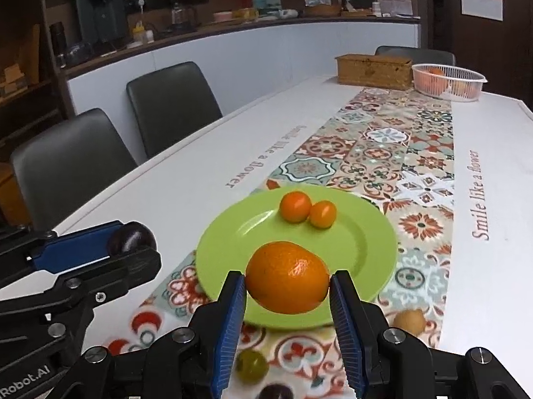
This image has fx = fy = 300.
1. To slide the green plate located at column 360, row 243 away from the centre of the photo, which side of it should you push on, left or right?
left
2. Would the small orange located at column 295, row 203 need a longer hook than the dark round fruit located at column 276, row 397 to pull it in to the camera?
yes
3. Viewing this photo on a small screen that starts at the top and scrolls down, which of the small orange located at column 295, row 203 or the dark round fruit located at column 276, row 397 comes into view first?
the small orange
